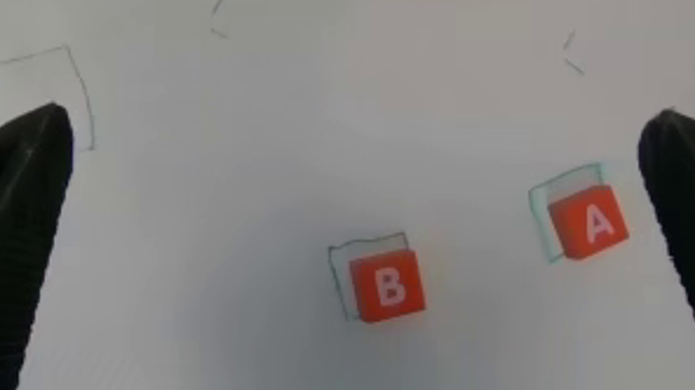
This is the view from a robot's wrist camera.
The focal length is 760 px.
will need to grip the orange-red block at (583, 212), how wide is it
3 cm
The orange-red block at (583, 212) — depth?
38 cm
